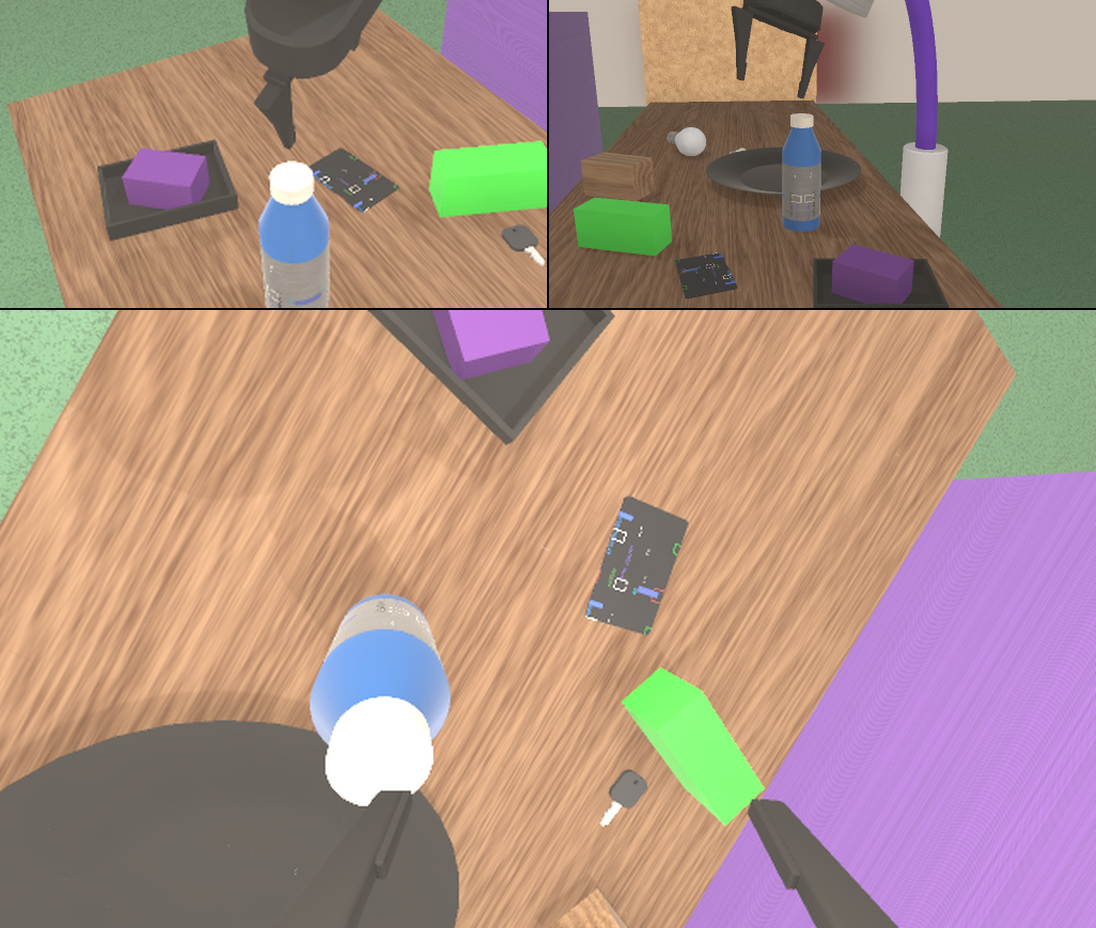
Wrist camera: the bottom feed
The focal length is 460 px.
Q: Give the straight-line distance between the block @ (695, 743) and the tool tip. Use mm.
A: Around 213 millimetres, I'd say.
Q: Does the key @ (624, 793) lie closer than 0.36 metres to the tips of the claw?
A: yes
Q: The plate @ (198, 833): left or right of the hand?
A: For the plate @ (198, 833), it's left.
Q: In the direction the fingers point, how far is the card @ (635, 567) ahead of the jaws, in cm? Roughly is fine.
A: It's 22 centimetres.
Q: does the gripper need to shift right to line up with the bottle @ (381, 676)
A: no
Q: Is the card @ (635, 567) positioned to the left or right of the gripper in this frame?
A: Right.
